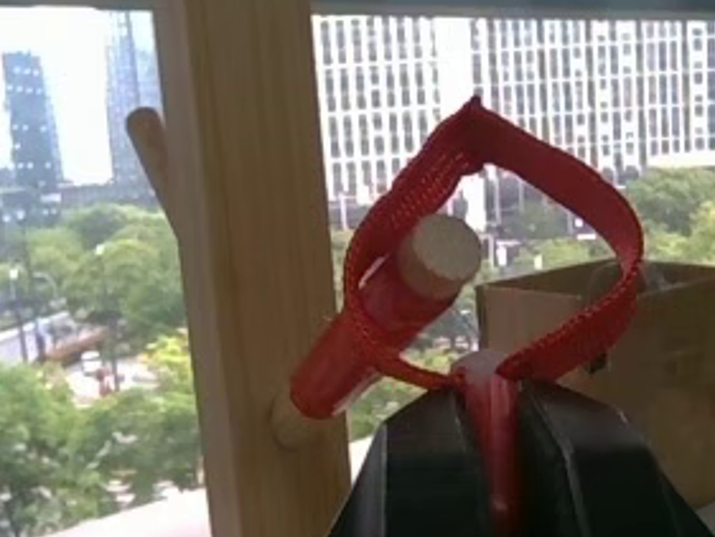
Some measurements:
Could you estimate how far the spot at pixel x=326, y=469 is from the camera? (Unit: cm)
It's 14.9 cm away.
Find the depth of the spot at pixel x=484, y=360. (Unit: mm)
Close to 103 mm.
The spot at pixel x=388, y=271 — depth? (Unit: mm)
Looks like 99 mm.
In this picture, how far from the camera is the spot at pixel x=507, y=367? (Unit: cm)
Estimated at 9.9 cm.
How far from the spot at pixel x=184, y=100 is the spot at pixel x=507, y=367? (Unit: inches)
They're about 2.8 in apart.
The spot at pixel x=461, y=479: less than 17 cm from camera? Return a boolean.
true
